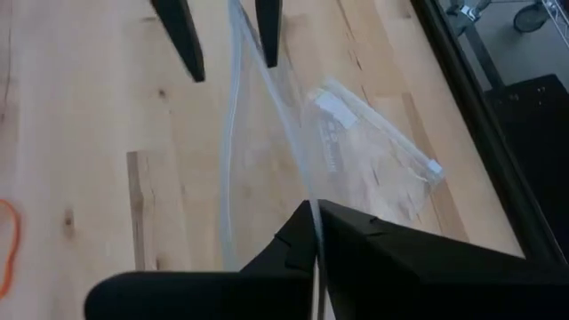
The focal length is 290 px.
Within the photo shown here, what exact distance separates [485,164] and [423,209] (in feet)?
0.306

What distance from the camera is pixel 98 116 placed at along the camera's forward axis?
0.274 m

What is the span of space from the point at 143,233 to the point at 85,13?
248 millimetres

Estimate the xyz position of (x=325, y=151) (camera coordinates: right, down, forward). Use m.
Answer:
(0.040, -0.010, 0.291)

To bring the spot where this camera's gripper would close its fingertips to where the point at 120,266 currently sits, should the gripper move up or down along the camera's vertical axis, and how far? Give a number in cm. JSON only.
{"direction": "down", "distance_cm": 6.8}

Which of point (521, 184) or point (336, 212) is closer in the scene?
point (336, 212)

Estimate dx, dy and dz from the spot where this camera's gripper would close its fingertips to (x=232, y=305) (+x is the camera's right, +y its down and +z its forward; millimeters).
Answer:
(-17, 0, -73)

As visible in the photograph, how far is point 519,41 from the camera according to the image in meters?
1.357

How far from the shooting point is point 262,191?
10.66 inches

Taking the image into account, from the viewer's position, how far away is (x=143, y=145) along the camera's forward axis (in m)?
0.271

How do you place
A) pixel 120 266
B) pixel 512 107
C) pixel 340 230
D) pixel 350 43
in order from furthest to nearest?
1. pixel 512 107
2. pixel 350 43
3. pixel 120 266
4. pixel 340 230

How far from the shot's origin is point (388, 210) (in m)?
0.280

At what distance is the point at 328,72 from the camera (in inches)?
12.69

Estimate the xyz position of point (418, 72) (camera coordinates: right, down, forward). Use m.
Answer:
(0.156, -0.105, 0.338)

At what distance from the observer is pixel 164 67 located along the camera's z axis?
299 mm

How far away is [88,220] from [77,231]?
0.011 m

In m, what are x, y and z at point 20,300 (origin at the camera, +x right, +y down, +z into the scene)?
(-0.206, 0.107, 0.222)

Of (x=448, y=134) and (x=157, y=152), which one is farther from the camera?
(x=448, y=134)

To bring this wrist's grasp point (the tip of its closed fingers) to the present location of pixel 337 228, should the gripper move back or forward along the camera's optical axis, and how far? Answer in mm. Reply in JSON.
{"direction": "back", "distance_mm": 30}

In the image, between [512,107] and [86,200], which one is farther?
[512,107]

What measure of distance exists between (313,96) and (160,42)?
174 millimetres

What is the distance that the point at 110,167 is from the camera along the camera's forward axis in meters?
0.261

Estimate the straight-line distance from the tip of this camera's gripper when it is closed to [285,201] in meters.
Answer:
0.163

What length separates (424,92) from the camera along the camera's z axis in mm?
330

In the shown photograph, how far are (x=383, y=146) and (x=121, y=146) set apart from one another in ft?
0.847

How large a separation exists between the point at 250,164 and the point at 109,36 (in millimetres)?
205

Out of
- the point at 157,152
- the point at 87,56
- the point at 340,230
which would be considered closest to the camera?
the point at 340,230
